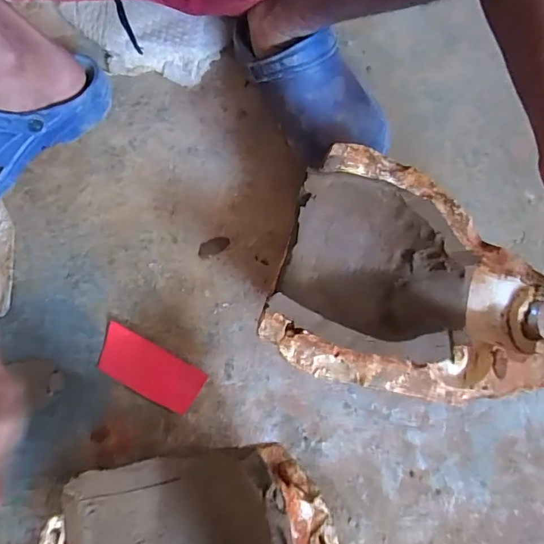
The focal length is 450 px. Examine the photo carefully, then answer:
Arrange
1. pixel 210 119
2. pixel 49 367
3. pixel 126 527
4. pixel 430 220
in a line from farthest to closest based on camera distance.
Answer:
1. pixel 210 119
2. pixel 49 367
3. pixel 430 220
4. pixel 126 527

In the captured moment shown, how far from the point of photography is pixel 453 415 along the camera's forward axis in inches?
15.43

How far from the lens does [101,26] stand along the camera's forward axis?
54.6cm

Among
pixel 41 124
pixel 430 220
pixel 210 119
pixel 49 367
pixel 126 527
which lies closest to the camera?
pixel 126 527

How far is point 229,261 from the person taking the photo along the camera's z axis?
460mm

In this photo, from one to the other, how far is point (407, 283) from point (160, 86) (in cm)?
38.2

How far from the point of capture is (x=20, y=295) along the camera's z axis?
0.458 metres

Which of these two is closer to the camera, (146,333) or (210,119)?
(146,333)

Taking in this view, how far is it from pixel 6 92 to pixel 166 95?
0.555 ft

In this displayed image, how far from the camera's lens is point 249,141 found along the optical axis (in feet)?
1.690

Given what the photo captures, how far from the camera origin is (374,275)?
0.418m

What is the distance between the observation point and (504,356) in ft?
1.139

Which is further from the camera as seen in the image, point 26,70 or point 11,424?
point 26,70

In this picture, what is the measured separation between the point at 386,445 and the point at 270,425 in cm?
10.2

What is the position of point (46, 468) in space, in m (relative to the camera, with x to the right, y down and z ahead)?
(-0.198, 0.172, 0.397)

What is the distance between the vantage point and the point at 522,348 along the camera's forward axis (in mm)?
363

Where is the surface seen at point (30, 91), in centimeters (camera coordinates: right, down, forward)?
(-25.1, -18.7, 46.5)

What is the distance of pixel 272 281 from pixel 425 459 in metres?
0.210

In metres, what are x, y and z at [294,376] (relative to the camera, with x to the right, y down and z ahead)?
(0.021, 0.097, 0.412)

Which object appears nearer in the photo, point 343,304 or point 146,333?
point 343,304

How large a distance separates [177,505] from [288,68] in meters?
0.402

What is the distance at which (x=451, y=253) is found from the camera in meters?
0.368

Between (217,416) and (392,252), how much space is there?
0.711 feet
